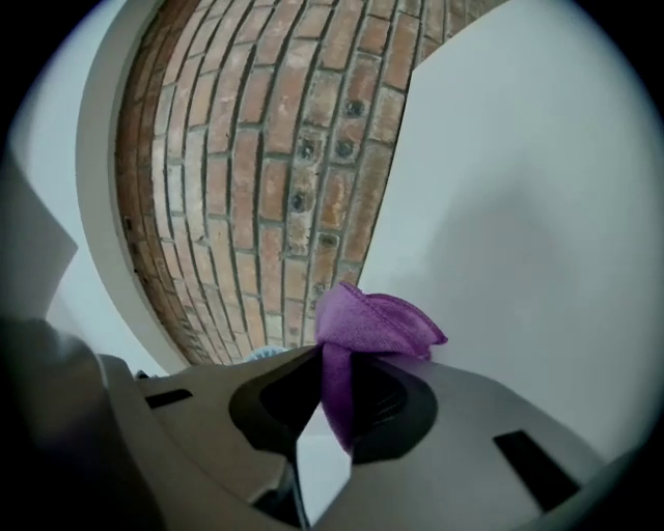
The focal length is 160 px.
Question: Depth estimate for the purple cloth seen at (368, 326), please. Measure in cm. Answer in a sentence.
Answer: Its depth is about 8.4 cm.

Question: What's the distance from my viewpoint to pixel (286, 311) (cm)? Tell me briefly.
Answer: About 41.0 cm from the camera.

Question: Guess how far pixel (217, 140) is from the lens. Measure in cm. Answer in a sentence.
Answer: The camera is 20.3 cm from pixel (217, 140).

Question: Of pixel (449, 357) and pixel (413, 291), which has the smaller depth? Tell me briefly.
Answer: Pixel (449, 357), it seems.

